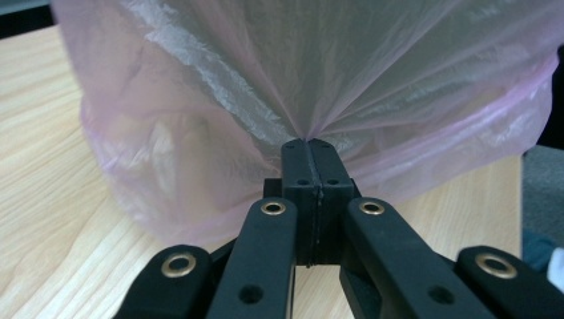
### what depth is the point at <502, 287> at
I need it in centimetres. A rough figure will do. Number only.
5

### what depth is the point at <322, 234> at
I need it in centimetres. A rough figure will do. Number only.
9

### what depth is the point at <72, 281> at
I need it in centimetres. A rough figure will do. Number only.
16

### what depth is the point at <249, 231> at
I need it in centimetres. A rough figure will do. Number only.
7

### what depth is the point at <402, 269> at
I need it in centimetres. A rough figure will do. Number only.
5

### what depth is the point at <506, 209> at
I need it in centimetres. A rough figure will do. Number only.
22

